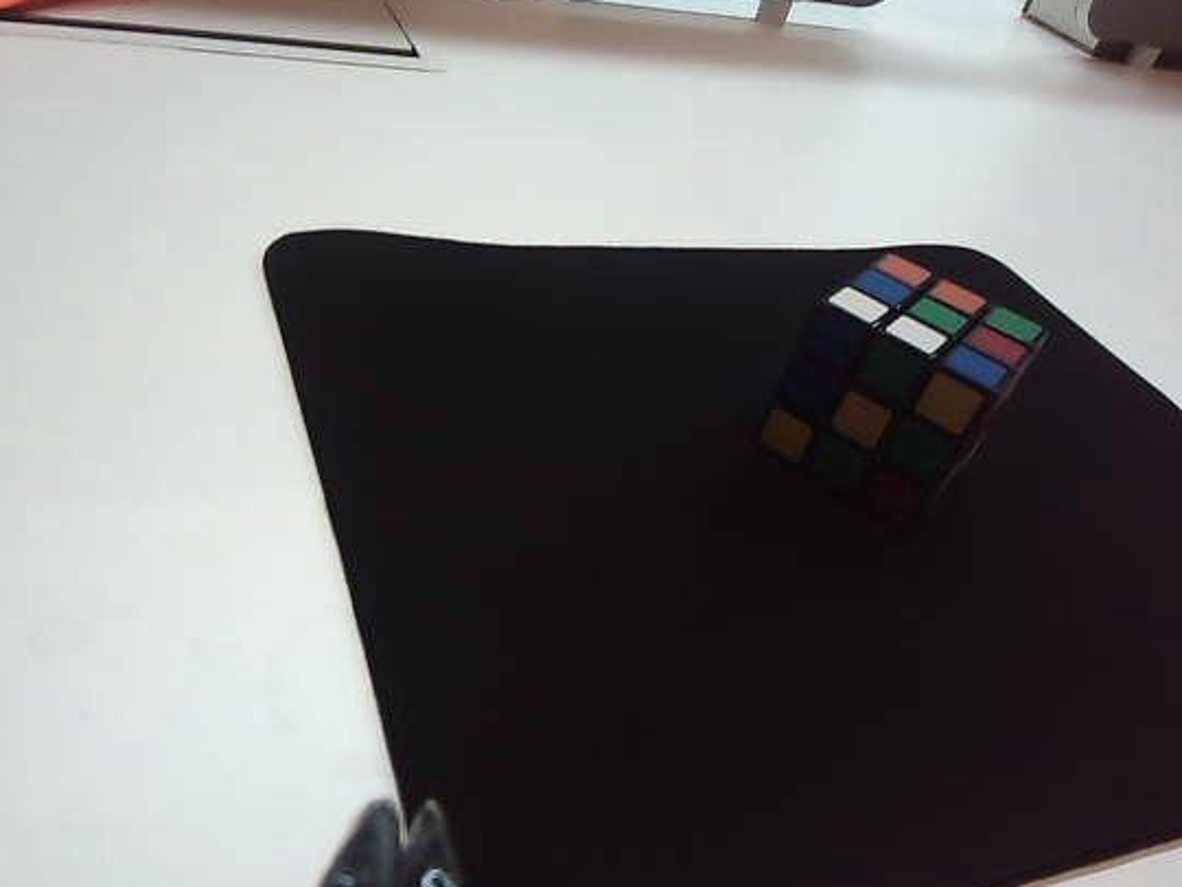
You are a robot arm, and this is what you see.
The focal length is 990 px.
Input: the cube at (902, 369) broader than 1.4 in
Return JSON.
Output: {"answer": true}
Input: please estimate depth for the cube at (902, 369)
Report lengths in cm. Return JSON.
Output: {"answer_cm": 29.7}
